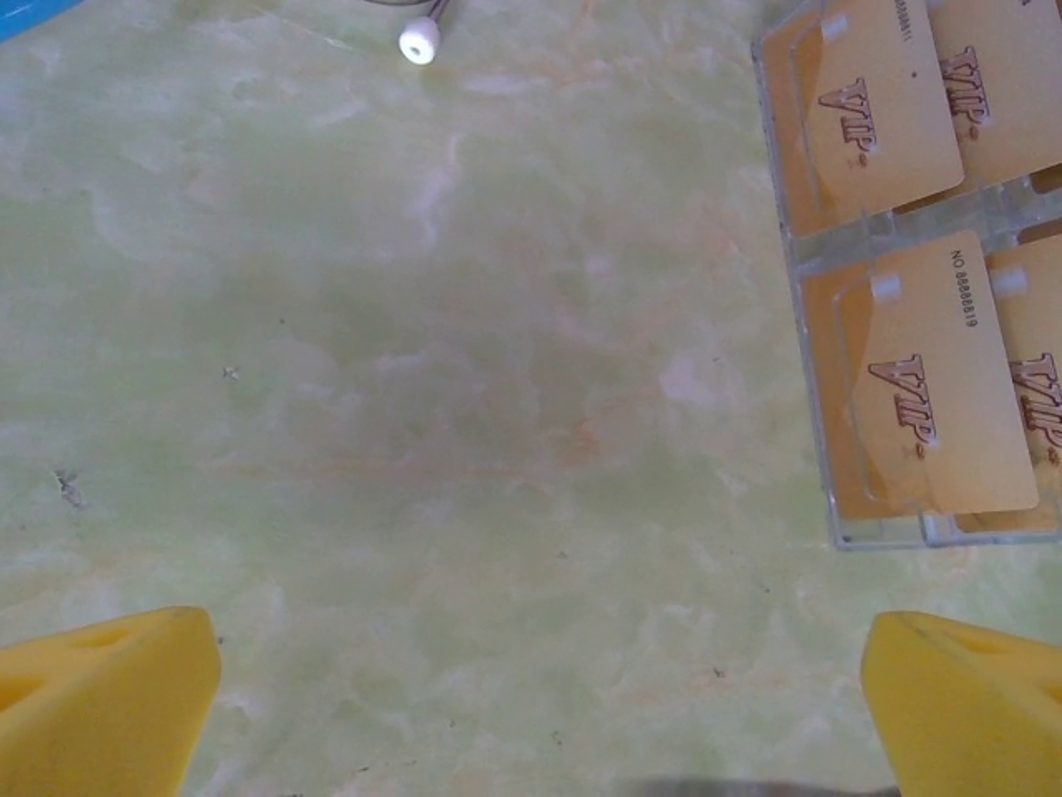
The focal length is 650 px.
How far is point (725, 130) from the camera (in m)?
0.24
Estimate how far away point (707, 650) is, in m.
0.19
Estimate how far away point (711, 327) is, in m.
0.22
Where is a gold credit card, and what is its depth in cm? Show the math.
Position in the image: (923, 430)
Edges: (881, 257), (940, 511)
Apparent span = √((940 − 881)² + (511 − 257)²) = 261 px
True span ≈ 8.4 cm
Depth = focal length × true span / apparent span = 650 × 8.4 / 261 = 20.9 cm
